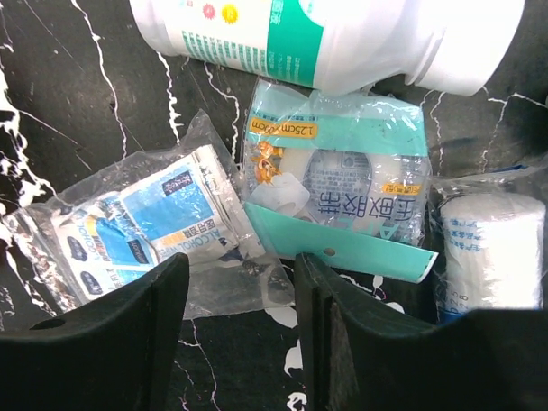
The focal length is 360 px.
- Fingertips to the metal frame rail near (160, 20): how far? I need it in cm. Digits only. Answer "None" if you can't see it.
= None
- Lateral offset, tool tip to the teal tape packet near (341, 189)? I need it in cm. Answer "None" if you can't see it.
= right by 3.8
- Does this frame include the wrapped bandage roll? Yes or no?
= Yes.
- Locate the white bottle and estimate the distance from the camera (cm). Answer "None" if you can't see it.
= (332, 36), 8.8 centimetres
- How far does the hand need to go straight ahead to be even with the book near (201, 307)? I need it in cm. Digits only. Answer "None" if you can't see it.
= None
